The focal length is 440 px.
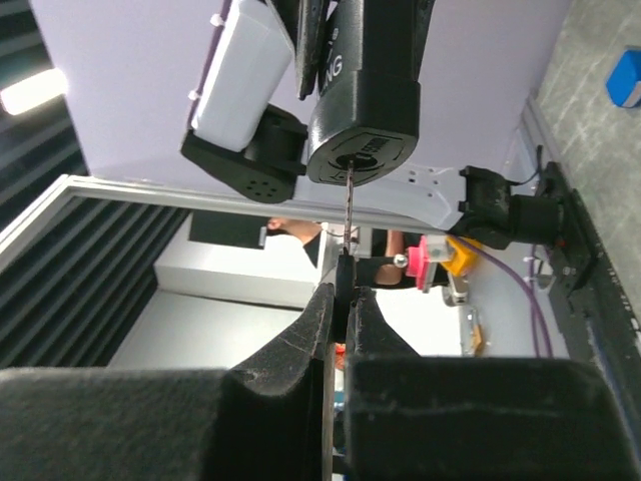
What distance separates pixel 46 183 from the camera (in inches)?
111.96

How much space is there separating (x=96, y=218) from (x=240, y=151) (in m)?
3.150

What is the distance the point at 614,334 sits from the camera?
0.394 m

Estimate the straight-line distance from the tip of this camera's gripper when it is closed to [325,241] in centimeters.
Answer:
97.3

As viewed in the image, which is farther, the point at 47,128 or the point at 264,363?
the point at 47,128

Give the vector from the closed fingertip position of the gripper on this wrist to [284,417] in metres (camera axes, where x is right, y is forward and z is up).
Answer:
(-0.014, -0.102, -0.001)

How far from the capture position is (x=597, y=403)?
3.0 cm

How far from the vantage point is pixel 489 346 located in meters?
0.792

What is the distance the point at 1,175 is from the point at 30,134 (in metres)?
0.289

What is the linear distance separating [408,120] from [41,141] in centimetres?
311.0

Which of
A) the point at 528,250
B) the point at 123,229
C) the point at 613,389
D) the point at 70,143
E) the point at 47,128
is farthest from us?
the point at 123,229

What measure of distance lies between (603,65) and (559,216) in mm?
184

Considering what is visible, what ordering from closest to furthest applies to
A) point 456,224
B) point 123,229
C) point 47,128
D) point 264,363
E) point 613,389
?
point 264,363, point 613,389, point 456,224, point 47,128, point 123,229

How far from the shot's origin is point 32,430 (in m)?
0.033

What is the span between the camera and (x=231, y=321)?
3727mm

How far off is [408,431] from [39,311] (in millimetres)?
3368

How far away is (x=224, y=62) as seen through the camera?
0.364 m

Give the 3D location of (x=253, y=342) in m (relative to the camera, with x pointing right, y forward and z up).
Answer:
(-0.525, 3.568, -0.816)

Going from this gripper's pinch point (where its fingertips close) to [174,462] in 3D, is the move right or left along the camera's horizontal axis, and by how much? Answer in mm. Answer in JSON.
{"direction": "left", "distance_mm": 20}

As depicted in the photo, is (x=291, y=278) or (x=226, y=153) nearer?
(x=226, y=153)

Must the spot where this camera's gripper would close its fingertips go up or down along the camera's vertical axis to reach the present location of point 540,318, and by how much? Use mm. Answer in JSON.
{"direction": "down", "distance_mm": 88}

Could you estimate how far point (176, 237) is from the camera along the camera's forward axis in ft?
13.386

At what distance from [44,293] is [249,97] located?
115.86 inches

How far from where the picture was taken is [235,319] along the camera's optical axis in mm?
3748

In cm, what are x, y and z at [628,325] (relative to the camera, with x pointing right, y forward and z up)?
(28.6, 37.4, -7.9)

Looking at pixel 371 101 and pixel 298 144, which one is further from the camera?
pixel 298 144

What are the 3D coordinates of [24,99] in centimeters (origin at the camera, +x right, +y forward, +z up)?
(-148.4, 233.8, 71.1)
